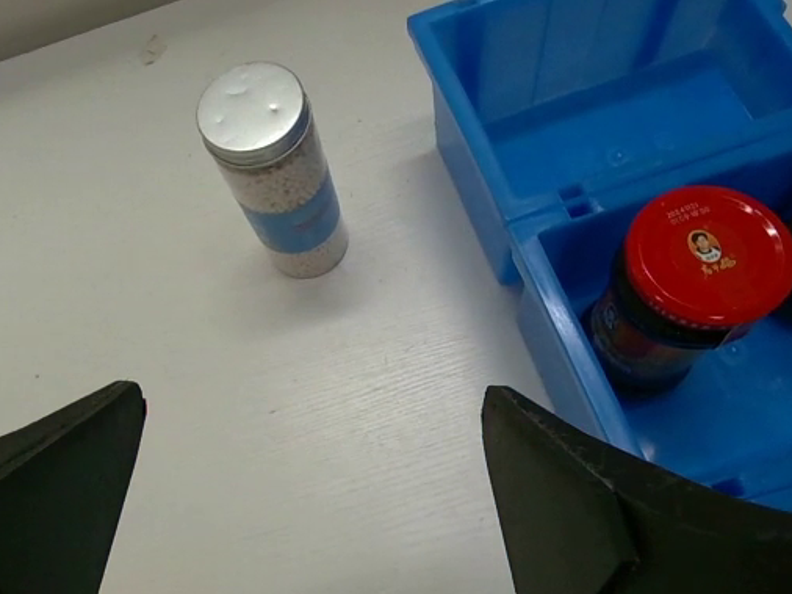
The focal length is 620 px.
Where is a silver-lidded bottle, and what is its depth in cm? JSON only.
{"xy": [254, 112], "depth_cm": 31.0}
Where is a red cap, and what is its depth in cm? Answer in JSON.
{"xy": [712, 259], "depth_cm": 25.4}
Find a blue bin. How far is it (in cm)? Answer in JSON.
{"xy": [612, 79], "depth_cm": 44.8}
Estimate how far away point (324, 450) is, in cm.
39.3
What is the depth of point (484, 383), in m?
0.391
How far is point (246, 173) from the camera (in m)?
0.319
